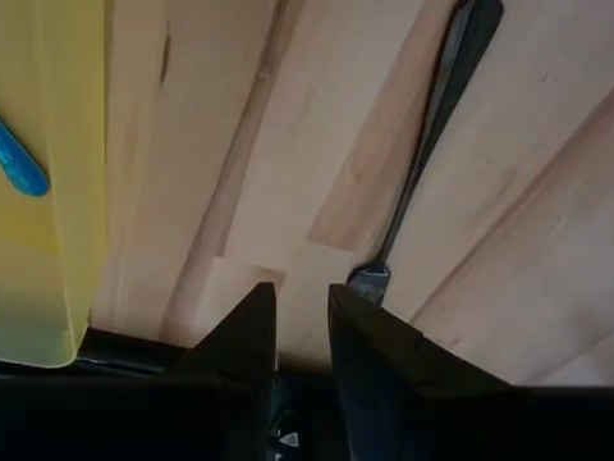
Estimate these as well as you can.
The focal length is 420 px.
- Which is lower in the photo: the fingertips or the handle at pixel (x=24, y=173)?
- The fingertips are lower in the photo.
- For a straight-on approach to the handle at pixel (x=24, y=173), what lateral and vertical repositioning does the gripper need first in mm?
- Roughly 134 millimetres to the left and 14 millimetres up.
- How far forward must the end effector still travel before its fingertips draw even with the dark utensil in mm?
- Approx. 81 millimetres.
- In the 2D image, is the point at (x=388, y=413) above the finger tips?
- No.
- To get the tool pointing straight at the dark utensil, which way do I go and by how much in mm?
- Just 67 millimetres to the right and 79 millimetres up.
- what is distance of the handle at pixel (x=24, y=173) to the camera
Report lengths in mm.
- I'd say 204 millimetres.
